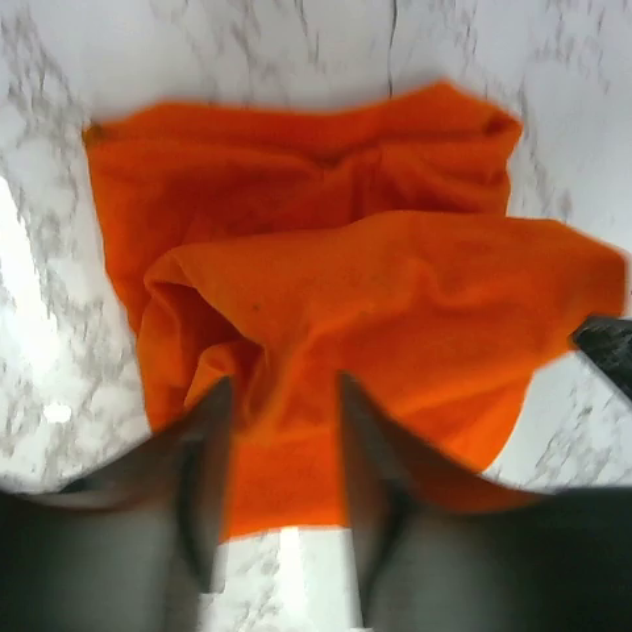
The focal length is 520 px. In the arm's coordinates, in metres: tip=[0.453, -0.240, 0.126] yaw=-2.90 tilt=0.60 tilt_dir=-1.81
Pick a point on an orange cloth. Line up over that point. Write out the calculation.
Orange cloth: at (271, 262)
Where the gripper would land: (217, 280)
Error right in the image: about 0.012 m
Error up in the image: about 0.021 m
Image right, in the arm's axes = (cos(yaw), sin(yaw)) = (cos(-2.90), sin(-2.90)) = (-0.971, -0.239)
Image up, in the arm's axes = (-sin(yaw), cos(yaw)) = (0.239, -0.971)
Move = error right * image right + error up * image up = 0.012 * (-0.971, -0.239) + 0.021 * (0.239, -0.971) = (-0.007, -0.023) m
Goal = tip + move = (0.453, -0.240) + (-0.007, -0.023) = (0.446, -0.263) m
Distance to move = sqrt((-0.007)^2 + (-0.023)^2) = 0.024 m
Lined up before moving (within 0.02 m)? 0.024 >= 0.02, so no
